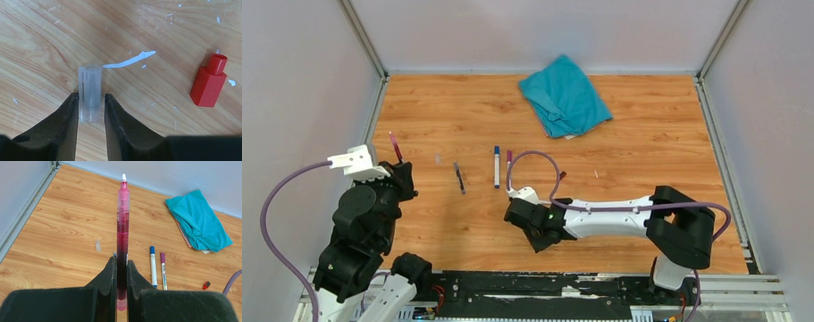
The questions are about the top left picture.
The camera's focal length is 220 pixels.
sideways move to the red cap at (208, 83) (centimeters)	right: 7.7
